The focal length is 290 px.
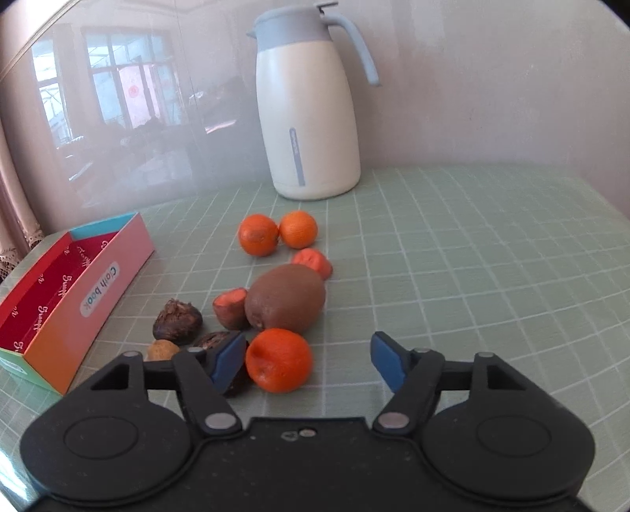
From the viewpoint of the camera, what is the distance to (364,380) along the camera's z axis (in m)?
0.170

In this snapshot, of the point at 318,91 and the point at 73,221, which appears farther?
the point at 73,221

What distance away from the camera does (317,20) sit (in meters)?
0.259

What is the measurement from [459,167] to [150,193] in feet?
1.884

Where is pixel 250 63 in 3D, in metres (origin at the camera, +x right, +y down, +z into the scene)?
(-0.092, -0.325, 0.377)

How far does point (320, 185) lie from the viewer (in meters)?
0.365

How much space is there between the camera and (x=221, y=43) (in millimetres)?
356

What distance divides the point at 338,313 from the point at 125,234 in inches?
10.14

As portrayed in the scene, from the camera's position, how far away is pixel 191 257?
0.320 metres

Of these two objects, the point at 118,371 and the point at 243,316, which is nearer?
the point at 118,371

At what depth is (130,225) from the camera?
0.302 m

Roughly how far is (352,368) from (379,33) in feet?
1.494

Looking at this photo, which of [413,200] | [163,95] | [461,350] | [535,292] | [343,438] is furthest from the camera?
[163,95]

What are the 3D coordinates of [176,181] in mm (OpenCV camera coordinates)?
(-254, -166, 507)

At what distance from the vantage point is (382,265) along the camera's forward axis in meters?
0.255

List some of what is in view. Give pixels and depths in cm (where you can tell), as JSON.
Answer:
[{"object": "green checked cloth", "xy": [473, 256], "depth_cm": 24.3}, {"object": "brown kiwi", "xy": [286, 302], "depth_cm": 18.4}, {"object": "small tan fruit", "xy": [163, 349], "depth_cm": 18.4}, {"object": "open red-lined box", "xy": [75, 292], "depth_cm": 20.9}, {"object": "dark water chestnut", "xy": [177, 320]}]

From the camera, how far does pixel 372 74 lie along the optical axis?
29.1cm

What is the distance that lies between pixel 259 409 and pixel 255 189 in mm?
368
